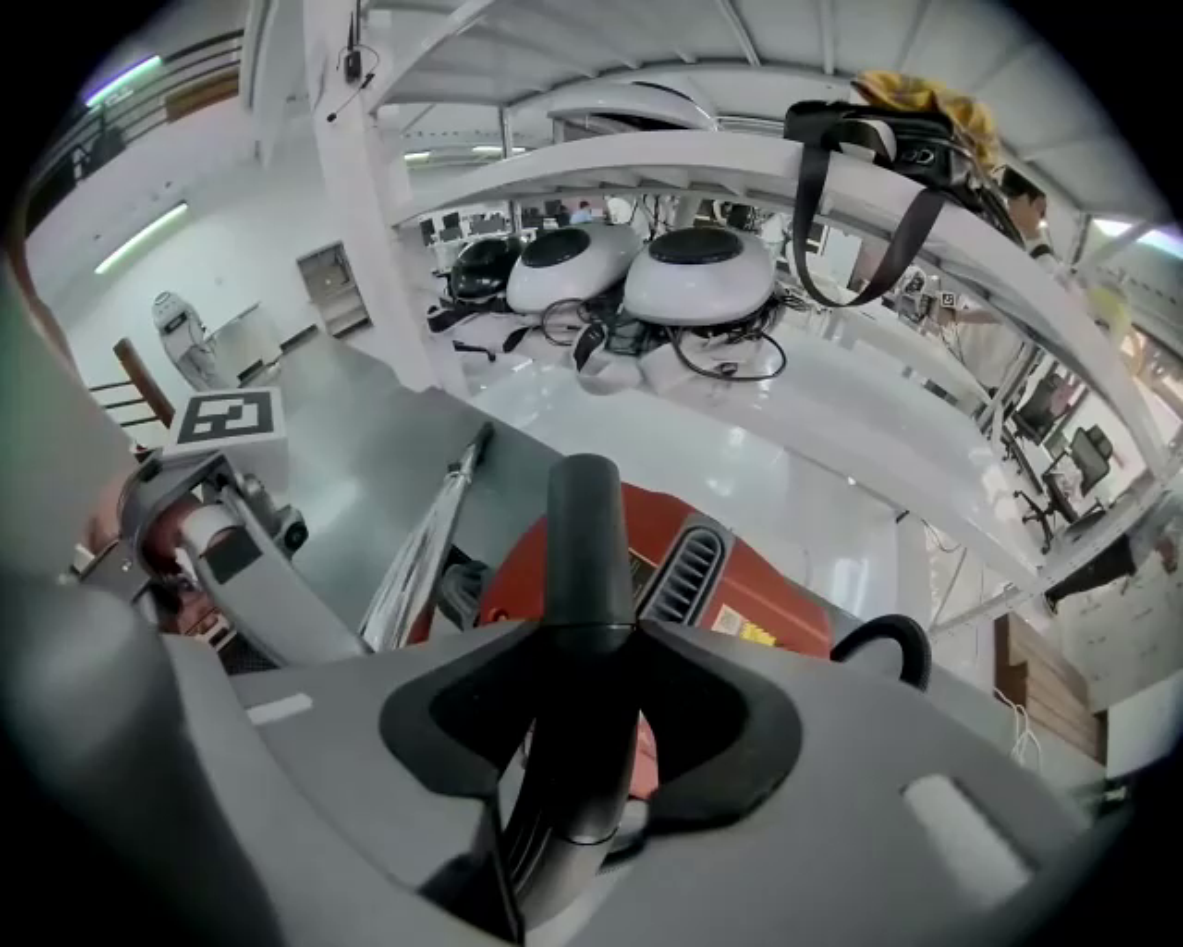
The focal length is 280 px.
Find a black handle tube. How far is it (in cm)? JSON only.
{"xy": [586, 539], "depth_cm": 10.5}
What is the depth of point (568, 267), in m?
0.548
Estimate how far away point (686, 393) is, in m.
0.473
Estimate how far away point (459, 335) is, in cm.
79.2
